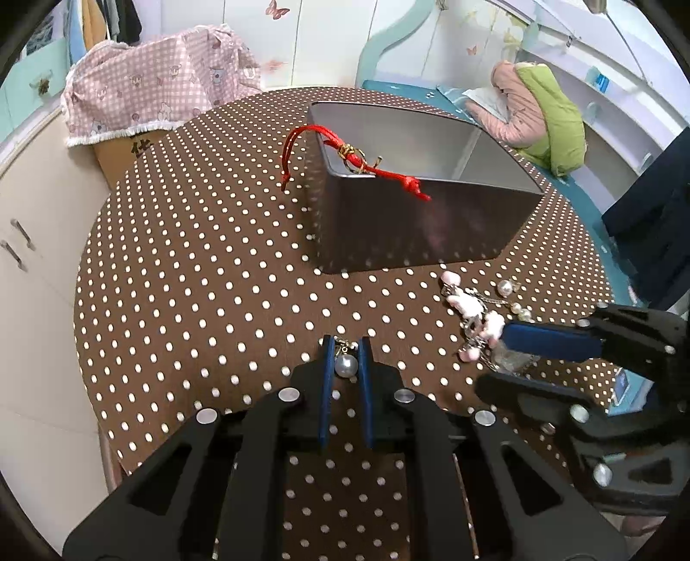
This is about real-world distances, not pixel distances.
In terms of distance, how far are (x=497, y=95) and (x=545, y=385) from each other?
1574 millimetres

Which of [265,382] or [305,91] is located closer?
[265,382]

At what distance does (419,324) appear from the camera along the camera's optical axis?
14.5 cm

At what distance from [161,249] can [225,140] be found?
151 mm

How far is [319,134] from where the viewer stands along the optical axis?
11.9 cm

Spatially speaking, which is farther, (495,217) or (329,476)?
(495,217)

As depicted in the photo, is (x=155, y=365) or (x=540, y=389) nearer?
(x=540, y=389)

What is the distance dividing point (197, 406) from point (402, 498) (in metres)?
0.107

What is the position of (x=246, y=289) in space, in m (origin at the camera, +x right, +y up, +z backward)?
(-0.055, -0.007, -0.142)

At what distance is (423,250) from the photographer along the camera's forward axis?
15.4 cm

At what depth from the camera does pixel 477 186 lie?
0.378ft

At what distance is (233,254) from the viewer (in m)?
0.154

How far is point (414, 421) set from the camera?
0.216 ft

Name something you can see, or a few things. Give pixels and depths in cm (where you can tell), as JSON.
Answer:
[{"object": "polka-dot table", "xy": [194, 268], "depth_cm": 14.5}, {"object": "pearl earring", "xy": [346, 365], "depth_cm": 12.3}, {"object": "grey metal tin", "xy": [413, 225], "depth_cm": 13.3}, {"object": "red cord bracelet", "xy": [363, 165]}]

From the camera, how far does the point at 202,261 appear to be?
0.148 metres

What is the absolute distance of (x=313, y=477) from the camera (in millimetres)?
93

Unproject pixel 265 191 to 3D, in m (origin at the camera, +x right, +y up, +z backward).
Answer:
(-0.062, 0.067, -0.191)

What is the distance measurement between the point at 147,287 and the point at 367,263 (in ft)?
0.457
